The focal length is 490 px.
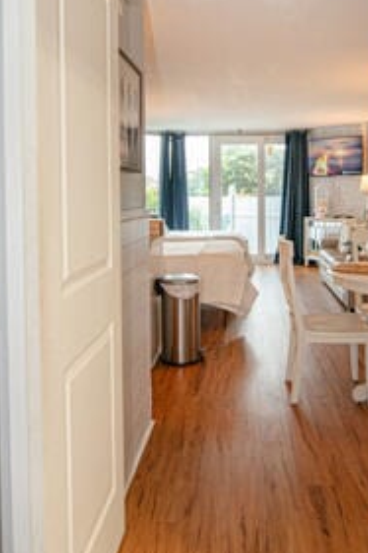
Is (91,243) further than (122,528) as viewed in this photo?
No

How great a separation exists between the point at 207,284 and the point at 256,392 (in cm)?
150

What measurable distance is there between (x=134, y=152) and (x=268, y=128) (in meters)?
6.67

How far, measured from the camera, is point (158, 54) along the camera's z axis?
4051 mm

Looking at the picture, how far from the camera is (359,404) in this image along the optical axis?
3127mm

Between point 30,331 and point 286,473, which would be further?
point 286,473

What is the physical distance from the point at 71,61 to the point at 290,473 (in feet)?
6.66

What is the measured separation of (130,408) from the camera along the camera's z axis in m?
2.40

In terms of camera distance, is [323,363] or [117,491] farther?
[323,363]

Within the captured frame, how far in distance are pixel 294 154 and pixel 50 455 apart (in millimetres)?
8219

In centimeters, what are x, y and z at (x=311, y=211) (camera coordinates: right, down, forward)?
(238, -124, 879)

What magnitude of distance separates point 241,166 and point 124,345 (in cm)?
732

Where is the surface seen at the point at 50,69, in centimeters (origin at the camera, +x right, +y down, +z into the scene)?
(-31, -49, 111)

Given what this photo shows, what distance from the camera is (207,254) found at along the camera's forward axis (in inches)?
183

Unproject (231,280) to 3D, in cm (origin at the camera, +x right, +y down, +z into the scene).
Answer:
(46, 1, 467)

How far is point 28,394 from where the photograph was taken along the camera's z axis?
1.17m

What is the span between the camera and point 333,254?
20.6ft

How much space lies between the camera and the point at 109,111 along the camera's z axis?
1.63 m

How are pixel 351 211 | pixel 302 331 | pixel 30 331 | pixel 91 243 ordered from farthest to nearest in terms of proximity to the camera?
1. pixel 351 211
2. pixel 302 331
3. pixel 91 243
4. pixel 30 331

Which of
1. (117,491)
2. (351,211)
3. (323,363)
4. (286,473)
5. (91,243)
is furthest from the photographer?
(351,211)

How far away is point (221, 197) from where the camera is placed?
9.19 metres

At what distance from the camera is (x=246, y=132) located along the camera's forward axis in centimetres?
888

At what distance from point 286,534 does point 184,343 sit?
1.97 metres
